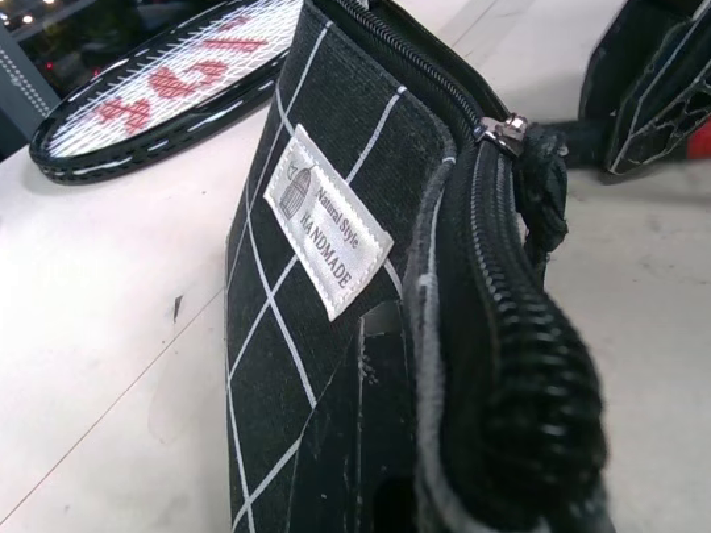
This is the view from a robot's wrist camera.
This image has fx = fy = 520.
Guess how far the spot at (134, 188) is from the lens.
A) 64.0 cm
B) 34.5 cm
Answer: B) 34.5 cm
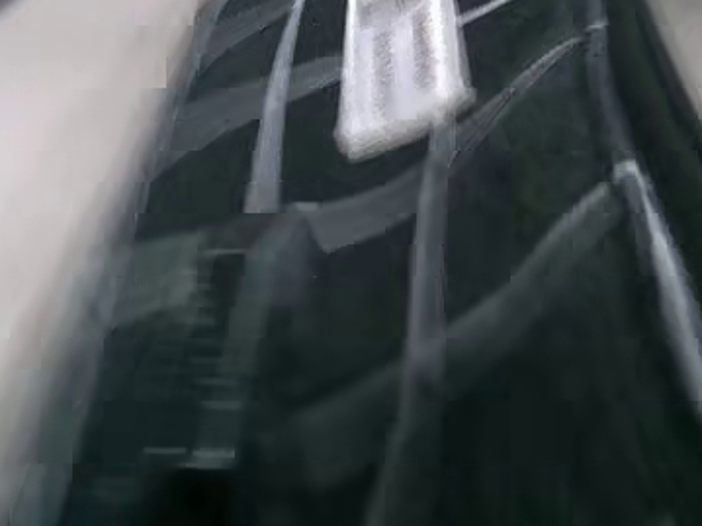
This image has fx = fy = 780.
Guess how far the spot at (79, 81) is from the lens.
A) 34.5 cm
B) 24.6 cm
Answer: B) 24.6 cm
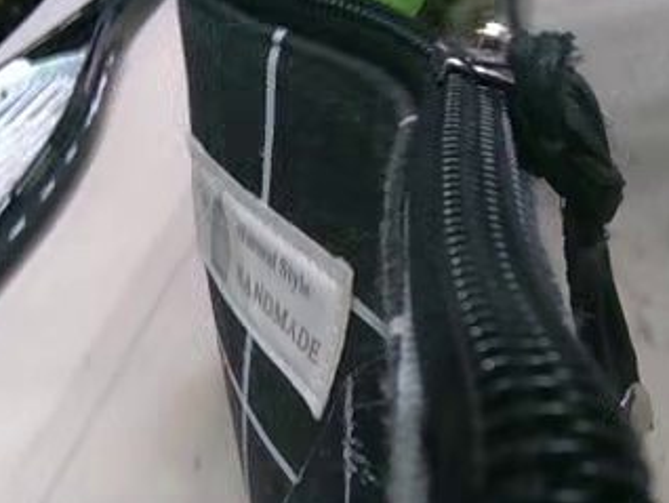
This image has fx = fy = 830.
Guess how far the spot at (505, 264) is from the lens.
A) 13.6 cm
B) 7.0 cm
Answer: B) 7.0 cm
